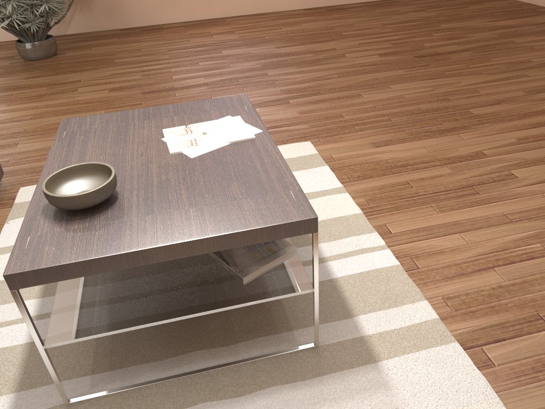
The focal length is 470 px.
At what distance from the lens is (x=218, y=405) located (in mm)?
1490

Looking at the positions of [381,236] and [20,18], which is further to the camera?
[20,18]

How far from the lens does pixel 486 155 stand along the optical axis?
278 centimetres

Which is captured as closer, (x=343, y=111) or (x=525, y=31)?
(x=343, y=111)

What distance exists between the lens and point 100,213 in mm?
1447

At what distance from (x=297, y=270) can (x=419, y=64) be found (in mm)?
3346

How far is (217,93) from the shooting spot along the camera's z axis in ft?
13.1

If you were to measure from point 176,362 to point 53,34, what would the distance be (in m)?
6.01

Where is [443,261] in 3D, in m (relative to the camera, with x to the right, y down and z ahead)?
(0.73, 0.24, 2.01)

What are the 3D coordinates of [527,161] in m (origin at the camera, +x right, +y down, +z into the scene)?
(1.46, -0.25, 2.70)

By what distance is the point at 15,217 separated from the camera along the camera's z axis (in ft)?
8.23

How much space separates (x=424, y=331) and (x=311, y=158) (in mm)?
1413

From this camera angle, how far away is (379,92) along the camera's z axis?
12.4 ft

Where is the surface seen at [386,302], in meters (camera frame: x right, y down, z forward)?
(0.44, 0.38, 1.82)

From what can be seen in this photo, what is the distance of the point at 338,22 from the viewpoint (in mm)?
5992

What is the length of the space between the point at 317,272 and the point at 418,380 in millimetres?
486

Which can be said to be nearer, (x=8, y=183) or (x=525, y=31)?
(x=8, y=183)

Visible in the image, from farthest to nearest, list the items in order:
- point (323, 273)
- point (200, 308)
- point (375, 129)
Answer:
point (375, 129) → point (323, 273) → point (200, 308)

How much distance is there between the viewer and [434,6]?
21.2 feet

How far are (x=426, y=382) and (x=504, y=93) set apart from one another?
2.83m

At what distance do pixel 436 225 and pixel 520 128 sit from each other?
1320 mm

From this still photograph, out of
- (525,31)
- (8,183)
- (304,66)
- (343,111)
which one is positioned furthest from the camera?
(525,31)

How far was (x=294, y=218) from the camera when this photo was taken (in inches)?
53.6
